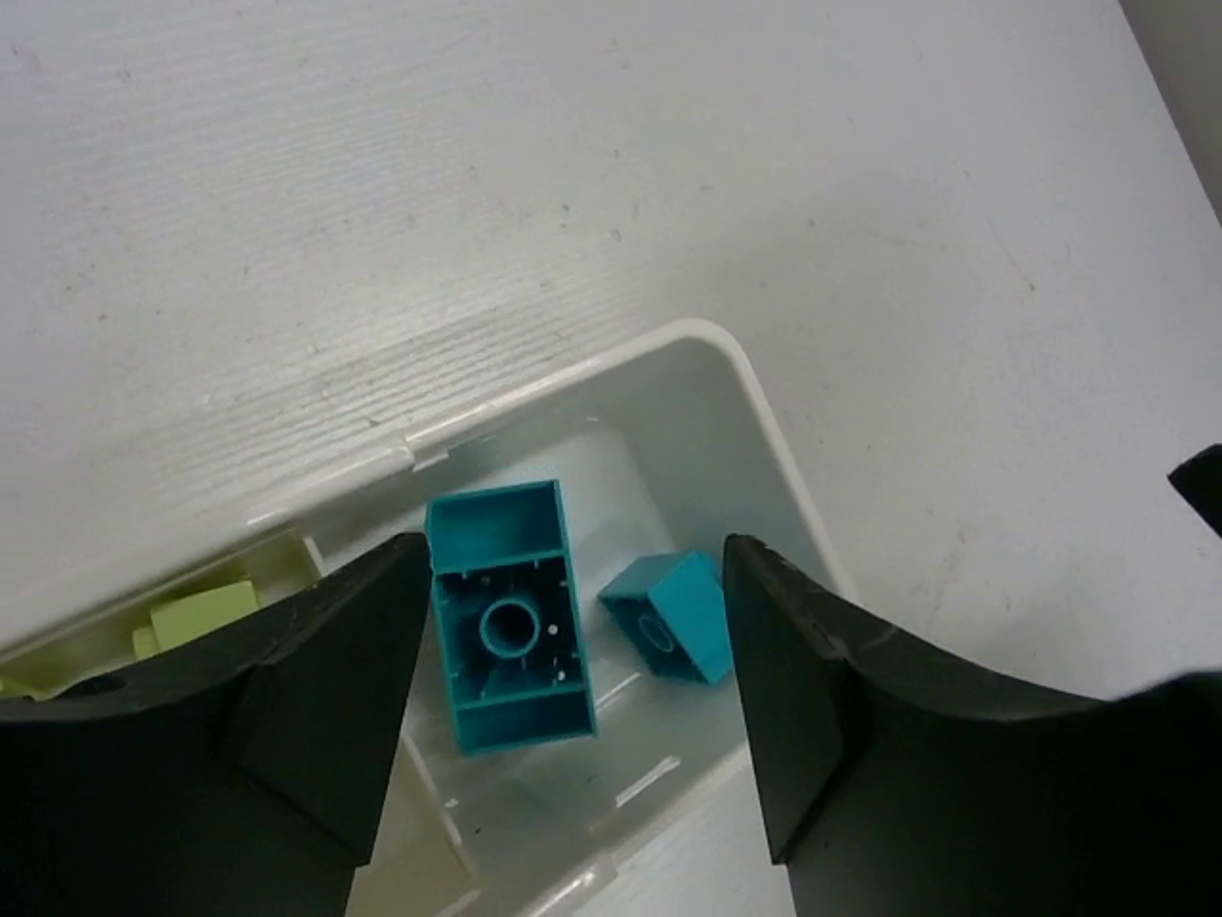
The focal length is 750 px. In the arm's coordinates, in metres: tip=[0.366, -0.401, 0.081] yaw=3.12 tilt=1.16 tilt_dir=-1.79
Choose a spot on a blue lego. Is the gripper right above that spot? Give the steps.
Blue lego: pixel (499, 543)
Spot straight below the gripper: (543, 563)
Gap right in the image: about -0.009 m
Gap up in the image: about 0.005 m
Image right, in the arm's axes = (cos(yaw), sin(yaw)) = (cos(3.12), sin(3.12)) = (-1.000, 0.022)
Image up, in the arm's axes = (-sin(yaw), cos(yaw)) = (-0.022, -1.000)
Move = gap right * image right + gap up * image up = -0.009 * (-1.000, 0.022) + 0.005 * (-0.022, -1.000) = (0.009, -0.005) m
New position = tip + move = (0.366, -0.401) + (0.009, -0.005) = (0.375, -0.406) m
Length of the move = sqrt(0.009^2 + (-0.005)^2) = 0.010 m
Lined up (within 0.02 m)? 0.010 < 0.02, so yes
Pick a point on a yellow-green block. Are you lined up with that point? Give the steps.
Yellow-green block: pixel (180, 621)
Spot straight below the gripper: (543, 563)
Gap right in the image: about -0.074 m
Gap up in the image: about -0.014 m
Image right, in the arm's axes = (cos(yaw), sin(yaw)) = (cos(3.12), sin(3.12)) = (-1.000, 0.022)
Image up, in the arm's axes = (-sin(yaw), cos(yaw)) = (-0.022, -1.000)
Move = gap right * image right + gap up * image up = -0.074 * (-1.000, 0.022) + (-0.014) * (-0.022, -1.000) = (0.074, 0.012) m
New position = tip + move = (0.366, -0.401) + (0.074, 0.012) = (0.440, -0.389) m
Length of the move = sqrt(0.074^2 + 0.012^2) = 0.075 m
Lined up (within 0.02 m)? 0.075 >= 0.02, so no
